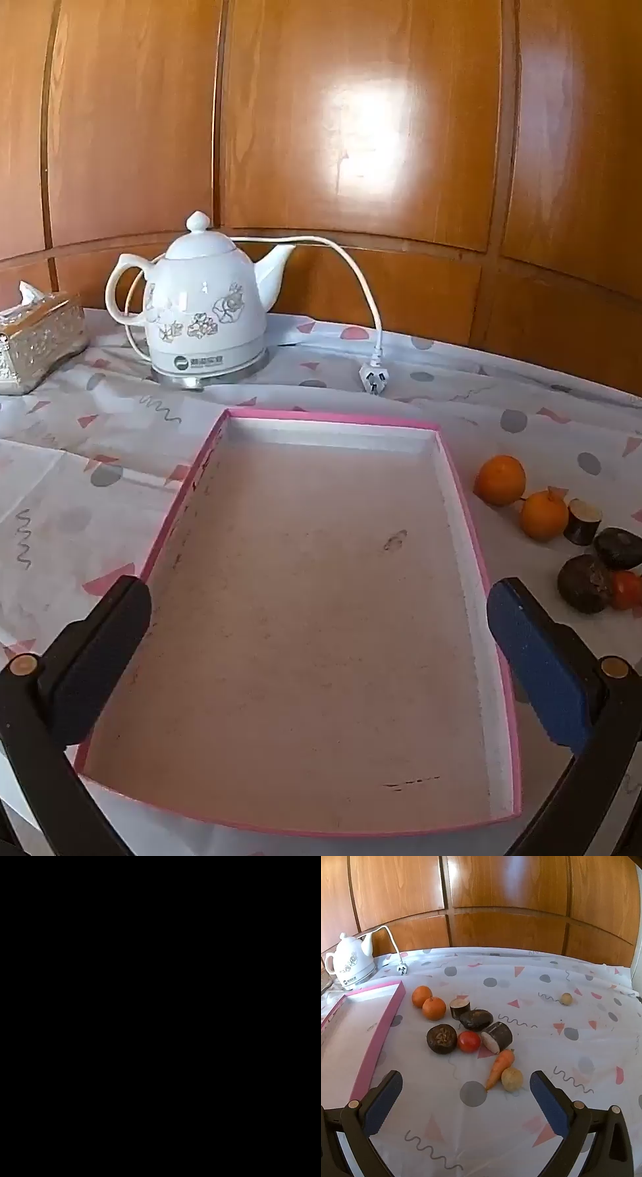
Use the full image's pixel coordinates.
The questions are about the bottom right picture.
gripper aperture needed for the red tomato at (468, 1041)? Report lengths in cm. Roughly 3.0 cm
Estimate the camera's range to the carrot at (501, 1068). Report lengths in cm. Roughly 17.2 cm
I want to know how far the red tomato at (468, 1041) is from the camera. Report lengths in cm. Roughly 19.8 cm
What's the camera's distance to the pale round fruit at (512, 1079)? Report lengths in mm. Roughly 153 mm
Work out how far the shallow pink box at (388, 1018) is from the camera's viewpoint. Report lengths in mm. Roughly 241 mm
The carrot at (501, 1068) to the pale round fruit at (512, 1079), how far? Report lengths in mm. Roughly 22 mm
